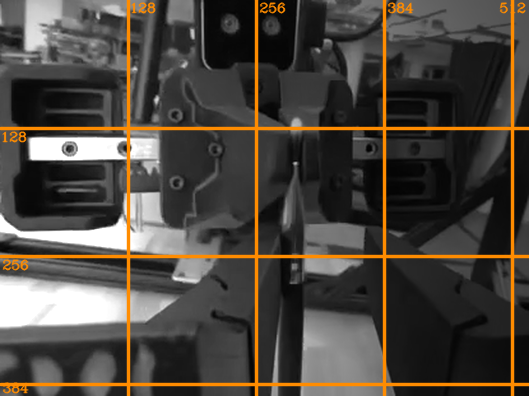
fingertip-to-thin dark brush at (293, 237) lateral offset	Left: 0.01 m.
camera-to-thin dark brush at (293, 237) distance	0.10 m.
